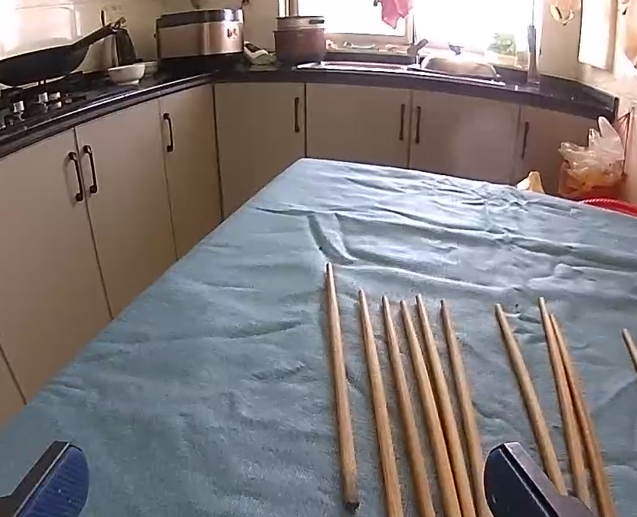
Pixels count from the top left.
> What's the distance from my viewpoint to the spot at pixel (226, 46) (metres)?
1.628m
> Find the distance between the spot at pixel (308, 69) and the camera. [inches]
61.7in
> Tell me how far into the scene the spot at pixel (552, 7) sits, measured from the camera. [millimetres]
1578mm
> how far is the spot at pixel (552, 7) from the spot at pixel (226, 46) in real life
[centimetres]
133.1cm
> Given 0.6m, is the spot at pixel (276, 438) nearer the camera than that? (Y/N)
Y
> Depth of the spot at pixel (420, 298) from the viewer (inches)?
14.7in
